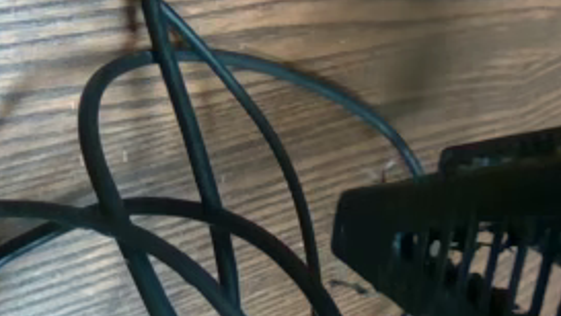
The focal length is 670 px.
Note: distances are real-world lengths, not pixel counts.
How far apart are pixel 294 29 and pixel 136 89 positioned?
0.057m

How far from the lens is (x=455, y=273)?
138 millimetres

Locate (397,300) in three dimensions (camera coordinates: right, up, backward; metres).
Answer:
(0.025, -0.031, -0.143)

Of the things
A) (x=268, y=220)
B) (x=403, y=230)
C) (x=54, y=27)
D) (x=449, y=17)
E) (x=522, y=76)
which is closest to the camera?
(x=403, y=230)

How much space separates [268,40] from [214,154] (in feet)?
0.128

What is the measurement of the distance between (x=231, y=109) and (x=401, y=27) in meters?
0.076

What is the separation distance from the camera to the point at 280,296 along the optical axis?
24.1 centimetres

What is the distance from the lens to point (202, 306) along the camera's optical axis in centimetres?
22.0

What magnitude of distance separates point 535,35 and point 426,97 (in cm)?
6.8

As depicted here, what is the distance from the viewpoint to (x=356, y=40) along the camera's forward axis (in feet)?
0.767

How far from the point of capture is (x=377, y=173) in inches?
10.11

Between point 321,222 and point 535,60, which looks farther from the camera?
point 535,60

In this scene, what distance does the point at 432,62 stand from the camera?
26.0 cm

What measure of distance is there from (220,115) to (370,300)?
0.113 meters

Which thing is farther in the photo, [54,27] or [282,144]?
[282,144]

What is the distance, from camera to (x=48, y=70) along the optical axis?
0.171m

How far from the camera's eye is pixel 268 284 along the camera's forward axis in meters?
0.236

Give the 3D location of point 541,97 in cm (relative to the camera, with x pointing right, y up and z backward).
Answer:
(11.8, 2.7, -31.1)

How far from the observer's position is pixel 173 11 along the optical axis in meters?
0.185

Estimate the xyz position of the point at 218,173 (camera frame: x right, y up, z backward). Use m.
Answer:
(-0.020, -0.005, -0.211)

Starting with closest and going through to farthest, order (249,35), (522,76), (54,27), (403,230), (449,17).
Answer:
(403,230) < (54,27) < (249,35) < (449,17) < (522,76)

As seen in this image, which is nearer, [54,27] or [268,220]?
[54,27]
